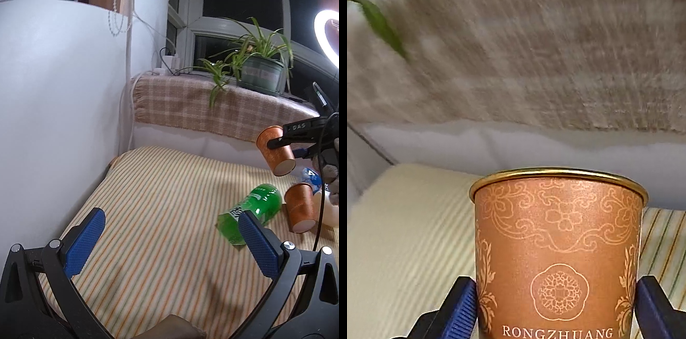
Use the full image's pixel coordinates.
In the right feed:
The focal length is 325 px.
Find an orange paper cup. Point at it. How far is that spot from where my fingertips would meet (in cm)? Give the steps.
Where the fingertips would meet: at (559, 288), depth ≈ 12.9 cm
Orange paper cup: at (558, 302), depth ≈ 9.4 cm
Forward = object depth - fingertip depth = 9.4 - 12.9 = -3.5 cm
Right of the fingertips ≈ -0.1 cm
Down from the fingertips ≈ -0.5 cm
Straight-line distance = √(forward² + right² + down²) = √((-3.5)² + (-0.1)² + (-0.5)²) = 3.5 cm
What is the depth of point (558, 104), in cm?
19.2
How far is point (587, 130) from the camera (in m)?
0.207
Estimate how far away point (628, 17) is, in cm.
12.1
